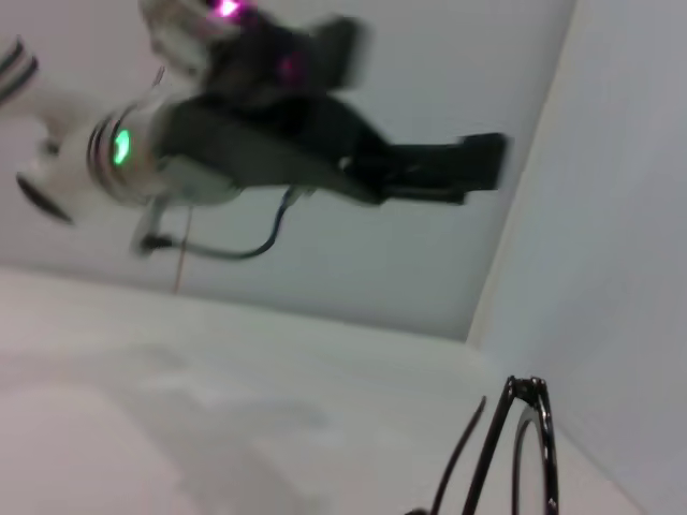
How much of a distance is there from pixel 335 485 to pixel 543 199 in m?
0.429

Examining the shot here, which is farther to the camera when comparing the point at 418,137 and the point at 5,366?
the point at 418,137

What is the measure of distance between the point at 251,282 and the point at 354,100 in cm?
24.4

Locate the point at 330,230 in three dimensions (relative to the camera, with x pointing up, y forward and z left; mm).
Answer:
(35, 779, 25)

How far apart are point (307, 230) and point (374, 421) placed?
28.0 centimetres

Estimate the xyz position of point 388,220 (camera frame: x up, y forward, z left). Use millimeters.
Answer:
(48, 795, -46)

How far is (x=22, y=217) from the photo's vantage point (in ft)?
2.237

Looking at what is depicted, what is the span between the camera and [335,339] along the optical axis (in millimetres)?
746

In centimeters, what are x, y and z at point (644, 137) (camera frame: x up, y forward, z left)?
(11.2, 60.3, -27.0)

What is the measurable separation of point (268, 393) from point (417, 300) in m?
0.318

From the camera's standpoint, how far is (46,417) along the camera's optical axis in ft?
1.513

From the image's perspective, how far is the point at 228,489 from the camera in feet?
1.399

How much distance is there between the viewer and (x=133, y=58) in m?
0.663

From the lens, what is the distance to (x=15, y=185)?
2.195ft

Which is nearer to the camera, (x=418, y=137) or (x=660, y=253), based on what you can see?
(x=660, y=253)

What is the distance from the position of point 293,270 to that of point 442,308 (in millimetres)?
208

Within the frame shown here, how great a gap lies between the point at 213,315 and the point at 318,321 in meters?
0.133

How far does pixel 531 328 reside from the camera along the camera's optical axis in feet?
2.332

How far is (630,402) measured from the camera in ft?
1.801

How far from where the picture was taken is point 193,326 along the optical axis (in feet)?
2.244

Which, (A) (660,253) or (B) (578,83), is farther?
(B) (578,83)
